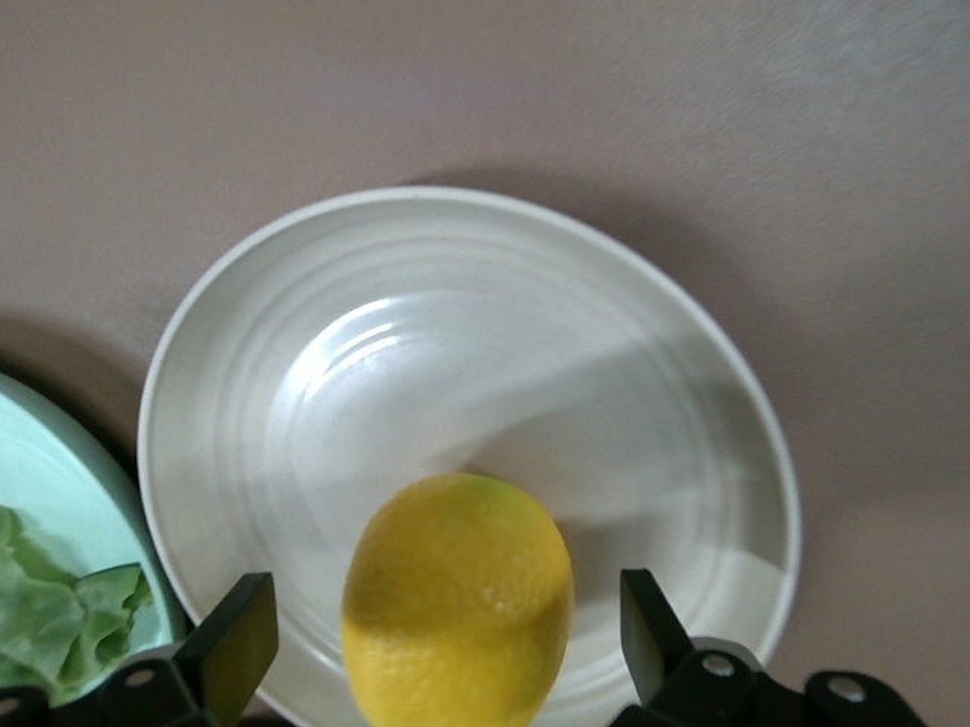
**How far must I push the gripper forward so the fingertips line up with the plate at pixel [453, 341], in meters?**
0.007 meters

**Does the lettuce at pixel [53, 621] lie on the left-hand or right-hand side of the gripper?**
left

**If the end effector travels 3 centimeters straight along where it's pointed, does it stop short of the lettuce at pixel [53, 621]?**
yes

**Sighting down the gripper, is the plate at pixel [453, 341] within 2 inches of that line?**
no

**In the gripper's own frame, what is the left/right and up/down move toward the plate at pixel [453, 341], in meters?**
0.001 meters to the right / 0.066 meters up

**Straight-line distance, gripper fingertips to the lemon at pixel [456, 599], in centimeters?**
2.6 centimeters

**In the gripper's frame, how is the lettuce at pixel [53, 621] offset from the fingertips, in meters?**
0.161 meters to the left / 0.049 meters down / 0.062 meters forward

